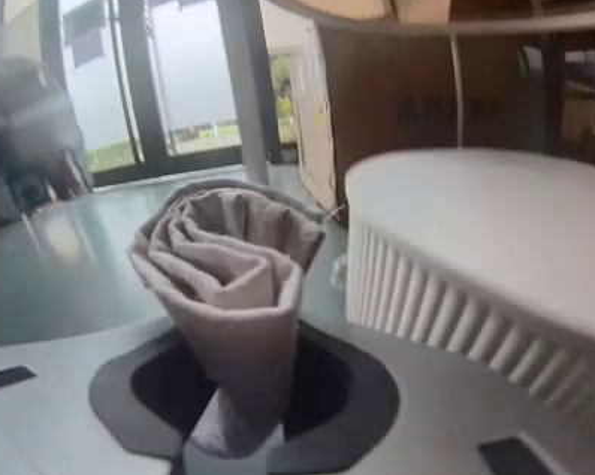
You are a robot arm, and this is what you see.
Seen from the camera, point <172, 45> lies at a depth of 0.99 metres.
Measured from the camera, the farther of point <296, 33> and point <71, 251> is point <296, 33>.
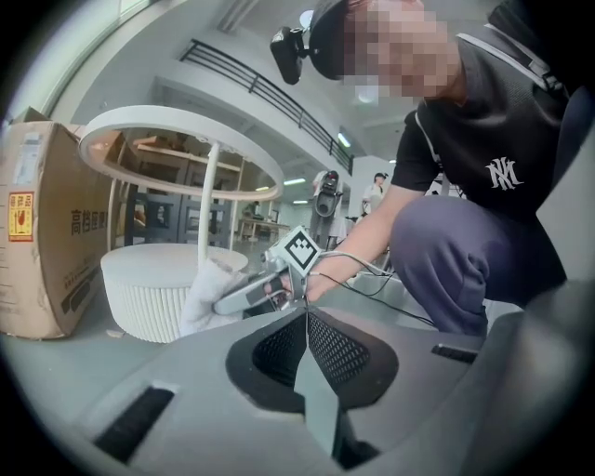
Seen from the camera, point <355, 208> lies at a depth of 4.70 metres.
Measured from the camera, the farther of point <195, 317> and point <280, 119> is point <280, 119>.
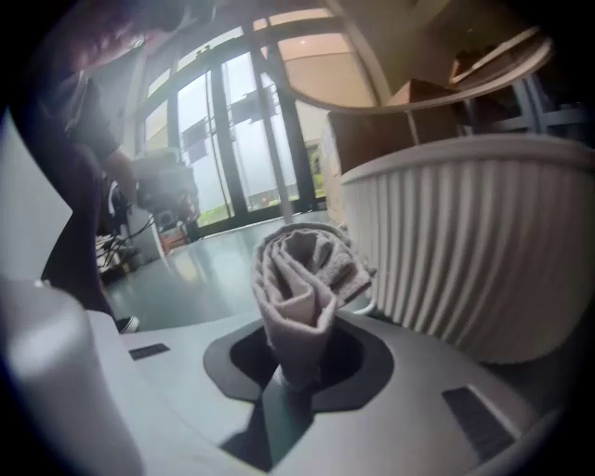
Seen from the camera, point <304, 169> lies at a depth of 1.37 metres.
Measured from the camera, the farther of point <262, 155> and point <206, 209> is point <206, 209>.
